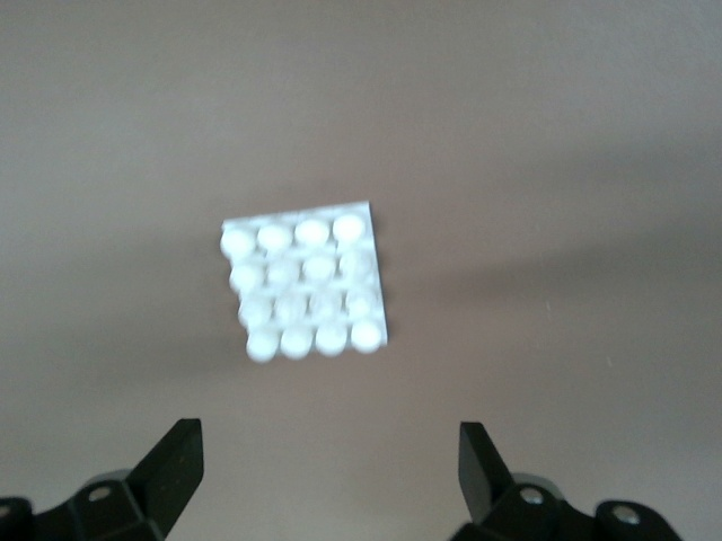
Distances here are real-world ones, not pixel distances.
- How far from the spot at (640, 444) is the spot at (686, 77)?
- roughly 32.3 cm
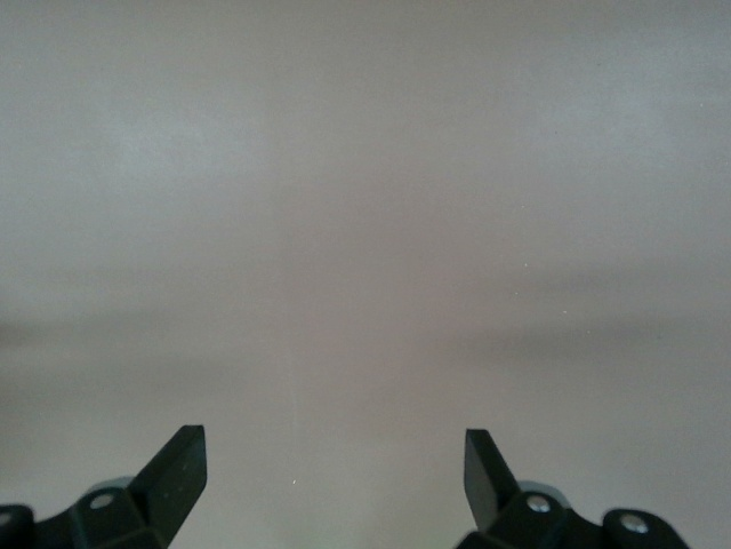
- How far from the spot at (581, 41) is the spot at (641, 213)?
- roughly 21.2 cm
